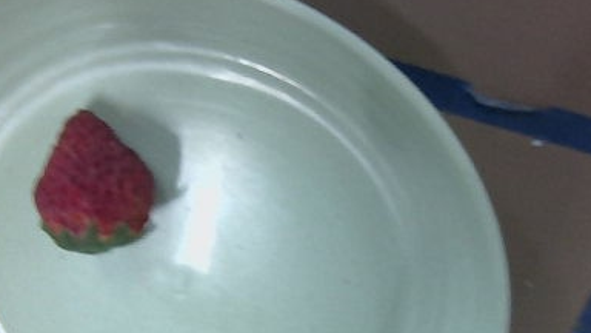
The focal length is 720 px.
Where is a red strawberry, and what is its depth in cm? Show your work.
Pixel: (93, 193)
Edges: (70, 249), (121, 140)
Apparent size = √((121 - 70)² + (249 - 140)²) = 120 px
True size ≈ 3.3 cm
Depth = focal length × true size / apparent size = 720 × 3.3 / 120 = 19.8 cm
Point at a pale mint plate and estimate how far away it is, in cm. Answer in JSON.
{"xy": [308, 304], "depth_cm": 22.6}
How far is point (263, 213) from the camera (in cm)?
21.3
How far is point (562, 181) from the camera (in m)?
0.205
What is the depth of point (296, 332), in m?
0.231
